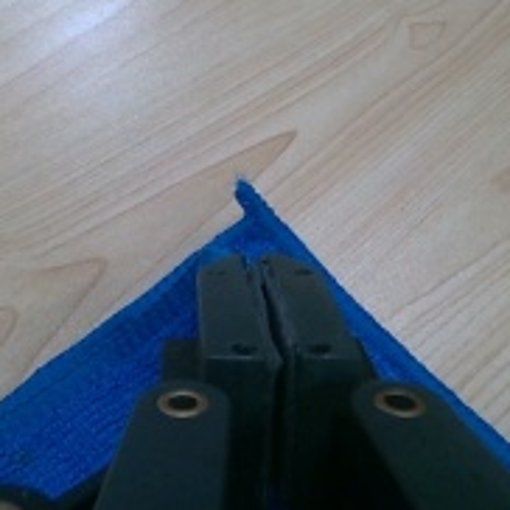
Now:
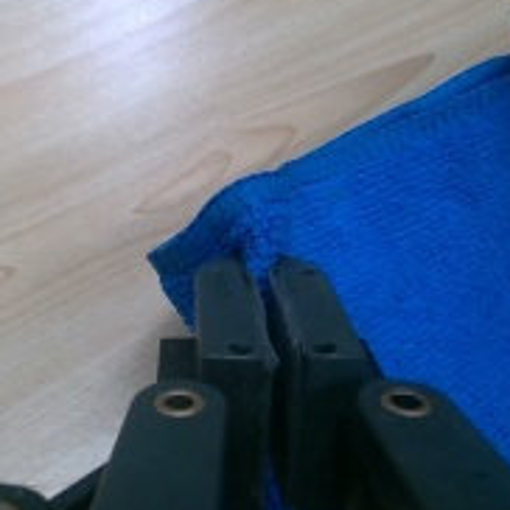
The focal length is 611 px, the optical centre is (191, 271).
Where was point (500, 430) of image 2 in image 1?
out of view
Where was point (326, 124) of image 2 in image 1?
[149, 248]
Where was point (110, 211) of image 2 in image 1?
out of view
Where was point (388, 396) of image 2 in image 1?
on the gripper
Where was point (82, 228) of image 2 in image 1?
out of view
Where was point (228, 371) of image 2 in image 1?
on the gripper
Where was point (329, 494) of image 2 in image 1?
on the gripper
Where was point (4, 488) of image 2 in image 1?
on the gripper
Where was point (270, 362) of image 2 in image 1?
on the gripper
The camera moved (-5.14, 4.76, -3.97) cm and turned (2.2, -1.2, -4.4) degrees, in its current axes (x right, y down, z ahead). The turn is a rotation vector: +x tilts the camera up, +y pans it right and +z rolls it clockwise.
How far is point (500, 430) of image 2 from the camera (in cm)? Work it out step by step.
In image 1: out of view, so can't triangulate
Estimated depth ≈ 13.9 cm
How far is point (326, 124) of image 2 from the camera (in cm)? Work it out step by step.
In image 1: (149, 248)
Lens distortion: small
With the camera's turn undone = (149, 248) rotated by (-2.2, 1.2, 4.4) degrees = (163, 269)
Shift in x = 163 - 326 = -163 px
Pixels from centre = 163 - 191 = -28 px
Depth = (focal length × move right - pixels from centre × move ahead) / shift = (611 × (-5.14) - (-28) × (-3.97)) / (-163) = (-3140.54 - 111.16) / (-163) = -3251.7 / (-163) = 19.9 cm
